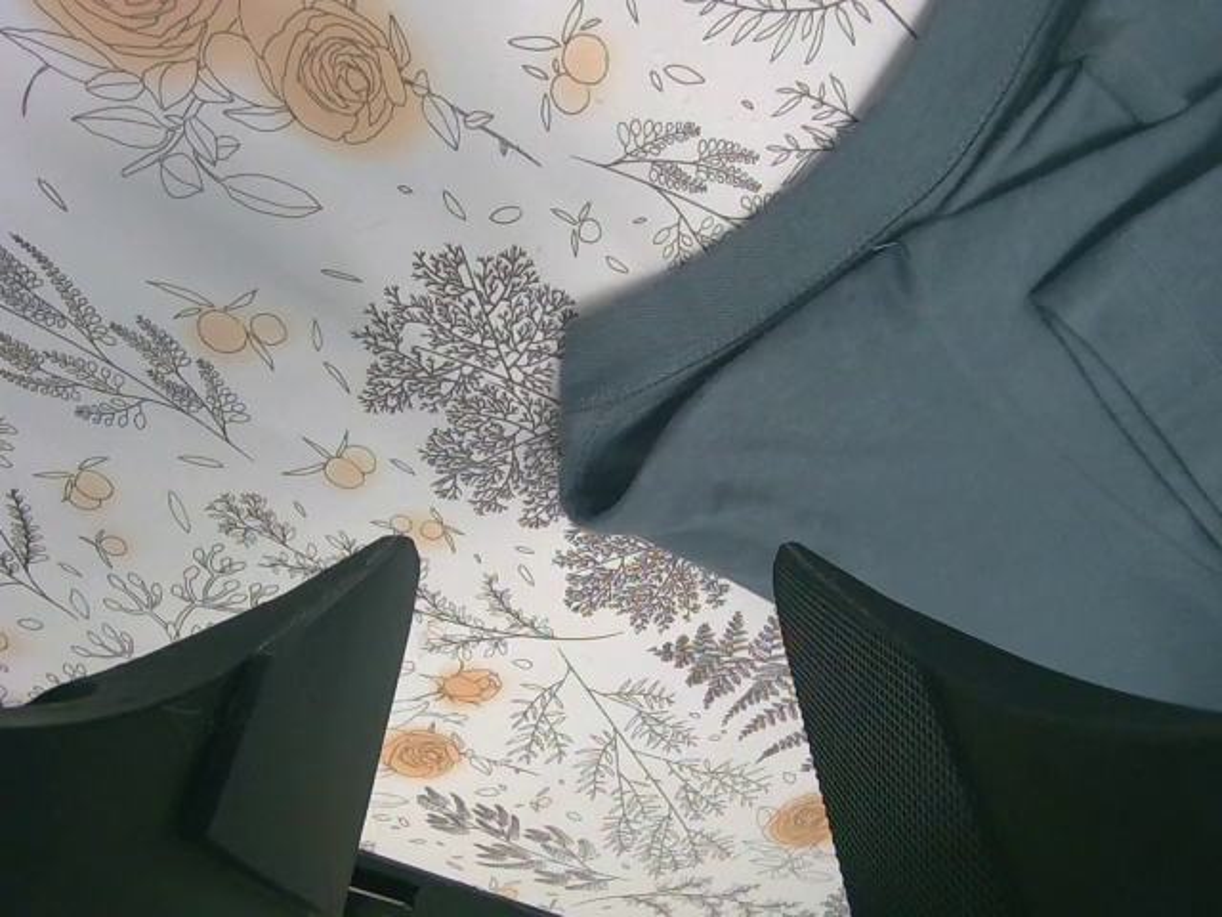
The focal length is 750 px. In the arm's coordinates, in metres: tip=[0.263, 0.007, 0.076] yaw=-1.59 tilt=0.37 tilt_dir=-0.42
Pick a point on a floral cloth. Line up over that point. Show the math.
Floral cloth: at (312, 230)
Spot straight below the gripper: (558, 419)
Offset right in the picture ≈ -0.055 m
Offset up in the picture ≈ 0.052 m
Picture right, in the arm's axes = (cos(yaw), sin(yaw)) = (cos(-1.59), sin(-1.59)) = (-0.019, -1.000)
Picture up, in the arm's axes = (-sin(yaw), cos(yaw)) = (1.000, -0.019)
Move = offset right · picture right + offset up · picture up = -0.055 · (-0.019, -1.000) + 0.052 · (1.000, -0.019) = (0.053, 0.054) m
New position = tip + move = (0.263, 0.007) + (0.053, 0.054) = (0.316, 0.061) m
Length of the move = √(0.053² + 0.054²) = 0.076 m
Lined up before the move (within 0.02 m)? 0.076 ≥ 0.02, so no
